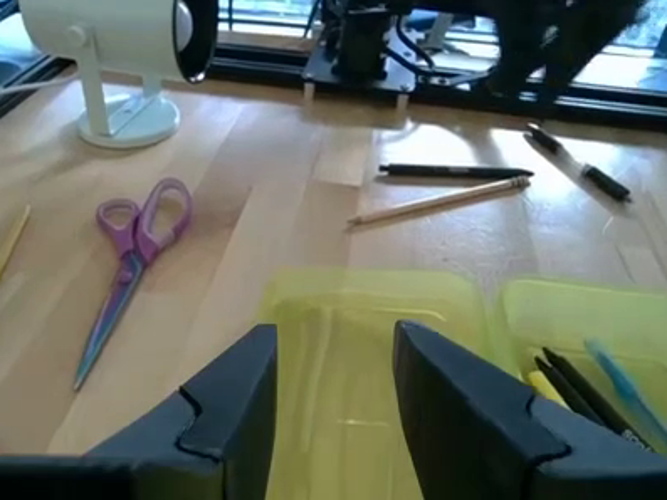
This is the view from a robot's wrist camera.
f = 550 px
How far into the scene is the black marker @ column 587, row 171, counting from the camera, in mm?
About 560mm.
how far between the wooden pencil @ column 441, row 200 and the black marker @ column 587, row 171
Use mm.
Roughly 167mm.
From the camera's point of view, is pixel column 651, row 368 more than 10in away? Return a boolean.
True
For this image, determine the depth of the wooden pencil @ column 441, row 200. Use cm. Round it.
Around 50cm.
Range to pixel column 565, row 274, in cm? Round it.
That's 44cm.
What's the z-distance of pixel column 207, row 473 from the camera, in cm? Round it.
Around 5cm.
